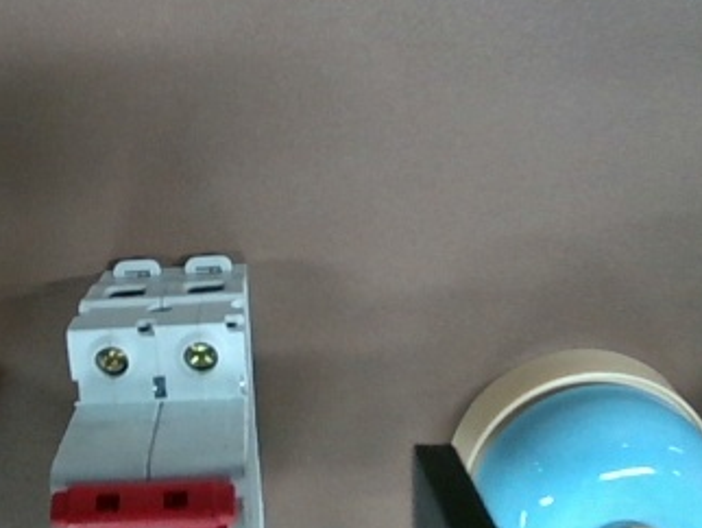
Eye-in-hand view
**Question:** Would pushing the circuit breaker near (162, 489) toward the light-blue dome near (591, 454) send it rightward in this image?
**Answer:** yes

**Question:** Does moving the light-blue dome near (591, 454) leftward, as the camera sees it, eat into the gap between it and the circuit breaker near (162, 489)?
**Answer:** yes

